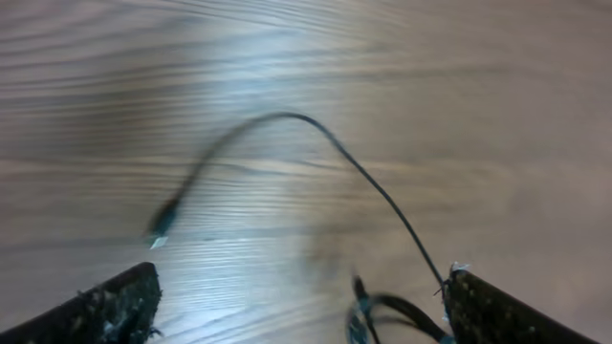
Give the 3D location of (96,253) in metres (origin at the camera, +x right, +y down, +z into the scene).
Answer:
(-0.190, 0.073, 0.276)

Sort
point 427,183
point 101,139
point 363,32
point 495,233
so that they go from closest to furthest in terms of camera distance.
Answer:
point 101,139 < point 363,32 < point 427,183 < point 495,233

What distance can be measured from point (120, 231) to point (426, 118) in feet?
1.08

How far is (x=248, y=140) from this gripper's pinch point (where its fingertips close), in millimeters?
215

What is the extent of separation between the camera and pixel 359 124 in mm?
325

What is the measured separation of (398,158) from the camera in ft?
1.15

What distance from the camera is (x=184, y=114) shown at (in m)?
0.27

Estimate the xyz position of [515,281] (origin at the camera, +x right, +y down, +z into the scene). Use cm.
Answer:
(32.1, 16.8, 47.3)

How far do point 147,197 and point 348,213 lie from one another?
0.20 m

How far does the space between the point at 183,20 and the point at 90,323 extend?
25.1cm

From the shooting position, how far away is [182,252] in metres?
0.30

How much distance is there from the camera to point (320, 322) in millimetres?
375

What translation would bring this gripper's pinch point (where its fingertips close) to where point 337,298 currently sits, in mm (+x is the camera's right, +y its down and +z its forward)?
(37, 118, 278)

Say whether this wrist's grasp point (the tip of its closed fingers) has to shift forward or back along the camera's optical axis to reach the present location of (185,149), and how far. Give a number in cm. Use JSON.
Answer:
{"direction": "forward", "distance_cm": 18.3}

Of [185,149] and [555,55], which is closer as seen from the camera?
[185,149]

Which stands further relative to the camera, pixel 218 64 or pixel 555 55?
pixel 555 55

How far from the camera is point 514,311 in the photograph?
0.07 metres

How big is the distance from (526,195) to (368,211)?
0.25 metres

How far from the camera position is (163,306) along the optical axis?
1.010 feet

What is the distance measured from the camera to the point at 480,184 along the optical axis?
400mm

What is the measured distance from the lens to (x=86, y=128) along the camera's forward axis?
0.823ft

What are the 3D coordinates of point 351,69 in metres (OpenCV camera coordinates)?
(0.044, -0.102, 0.308)

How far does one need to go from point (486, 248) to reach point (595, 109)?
0.25 metres

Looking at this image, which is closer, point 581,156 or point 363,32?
point 363,32

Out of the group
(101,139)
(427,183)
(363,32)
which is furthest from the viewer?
(427,183)

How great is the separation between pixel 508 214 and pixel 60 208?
51.8cm

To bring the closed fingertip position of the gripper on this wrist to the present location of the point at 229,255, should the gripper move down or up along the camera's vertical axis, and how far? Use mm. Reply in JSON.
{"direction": "down", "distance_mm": 51}
